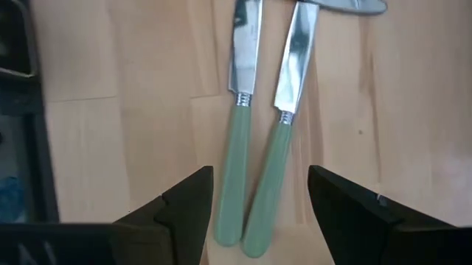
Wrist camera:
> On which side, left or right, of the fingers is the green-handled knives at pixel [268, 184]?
Right
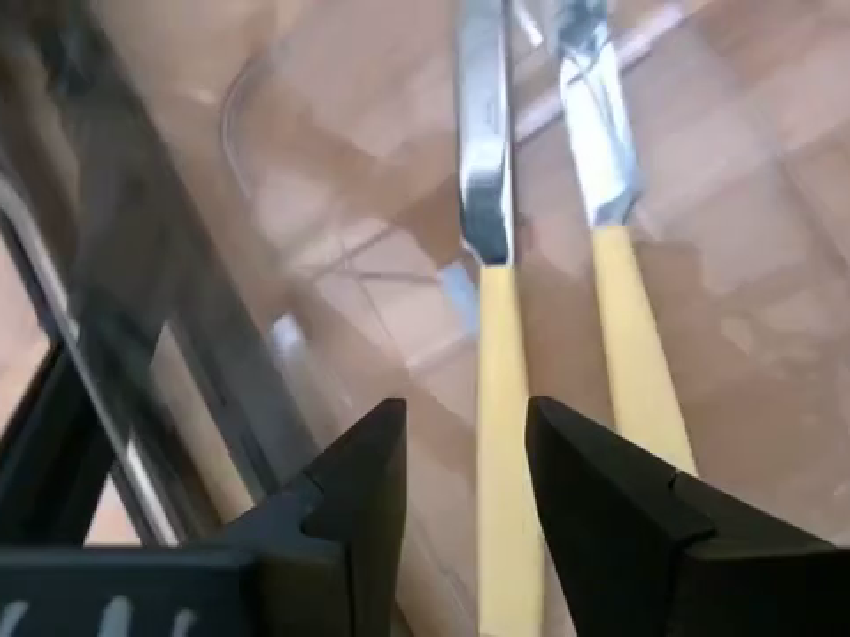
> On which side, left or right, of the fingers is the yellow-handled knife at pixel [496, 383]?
Right
